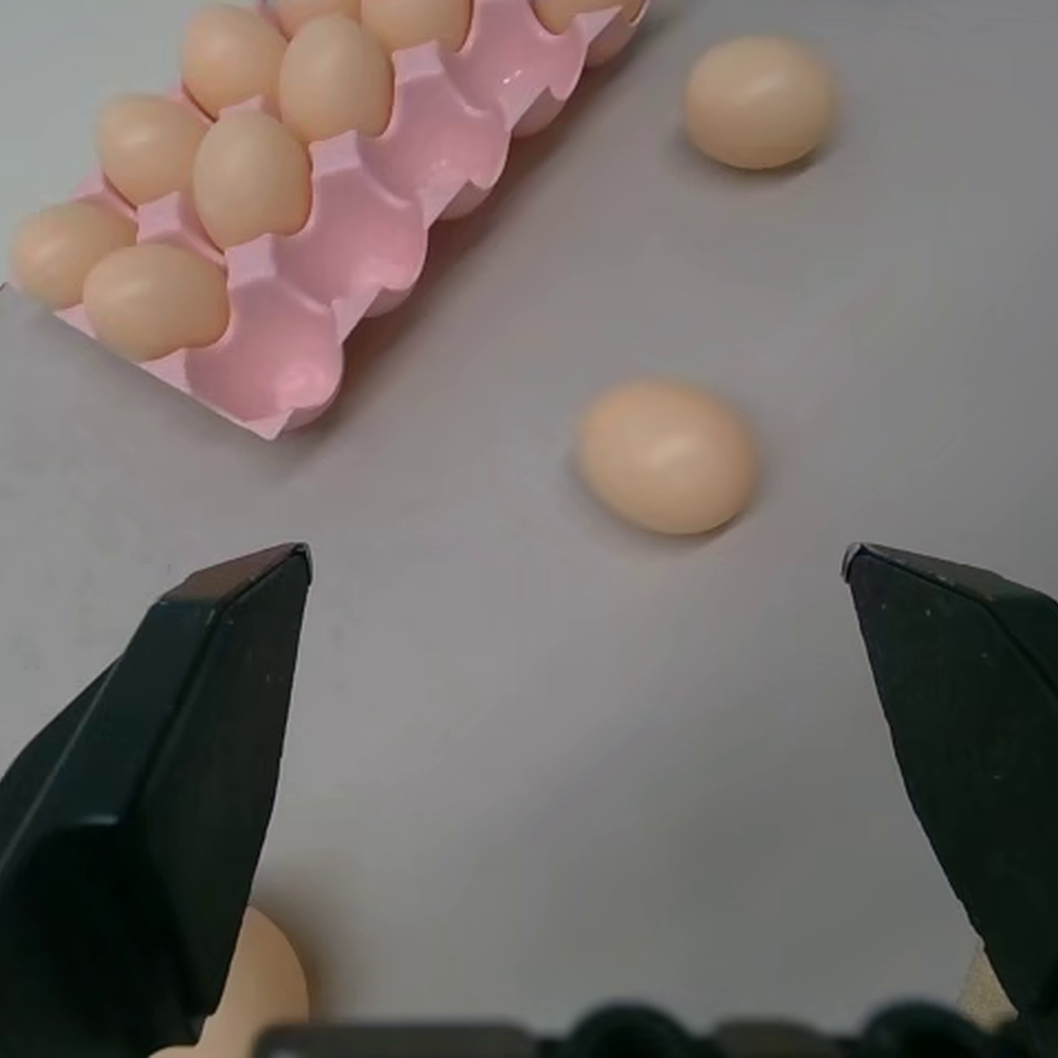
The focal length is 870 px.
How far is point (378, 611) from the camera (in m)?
0.246
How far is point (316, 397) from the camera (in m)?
0.266
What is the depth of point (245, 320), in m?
0.273
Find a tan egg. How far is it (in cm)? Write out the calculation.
Pixel: (153, 298)
Opposite edges: (87, 317), (224, 282)
Apparent size = sqrt((224 - 87)^2 + (317 - 282)^2) = 141 px
Actual size: about 4.3 cm
Depth = focal length * actual size / apparent size = 870 * 4.3 / 141 = 26.5 cm
